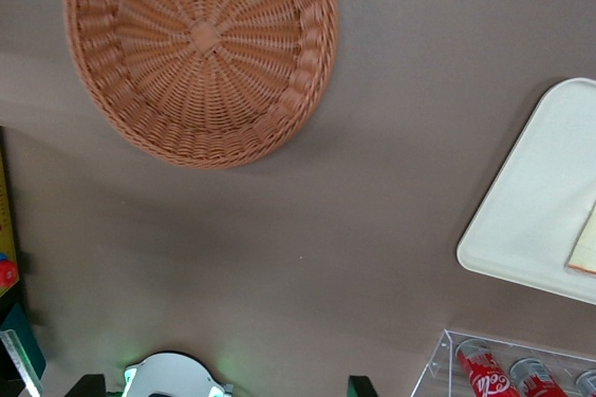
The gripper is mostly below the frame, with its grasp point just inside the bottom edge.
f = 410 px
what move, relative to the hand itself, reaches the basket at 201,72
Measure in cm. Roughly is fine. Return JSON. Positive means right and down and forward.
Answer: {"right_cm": -6, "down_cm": -21, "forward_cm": 37}
